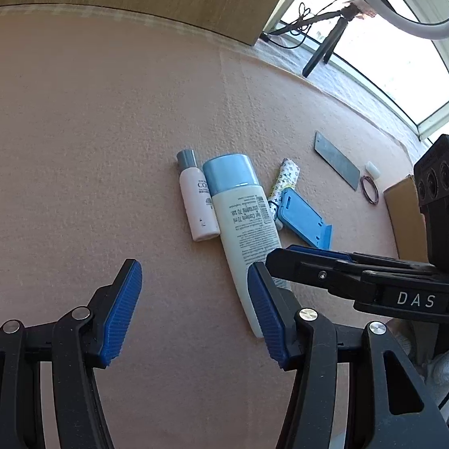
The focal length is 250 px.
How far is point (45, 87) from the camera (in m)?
0.188
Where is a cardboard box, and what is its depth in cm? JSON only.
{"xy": [400, 198], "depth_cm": 29.9}
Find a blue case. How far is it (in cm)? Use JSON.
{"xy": [295, 212], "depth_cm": 21.6}
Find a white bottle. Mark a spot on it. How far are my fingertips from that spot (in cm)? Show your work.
Where the fingertips would meet: at (194, 265), depth: about 13.1 cm
White bottle: at (196, 198), depth: about 17.8 cm
Forward = object depth - fingertip depth = 17.8 - 13.1 = 4.7 cm
Right of the fingertips: about 0.2 cm
Down from the fingertips: about -3.6 cm
Straight-line distance = sqrt(forward^2 + right^2 + down^2) = sqrt(4.7^2 + 0.2^2 + (-3.6)^2) = 5.9 cm
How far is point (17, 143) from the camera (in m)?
0.160
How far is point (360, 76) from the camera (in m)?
0.556
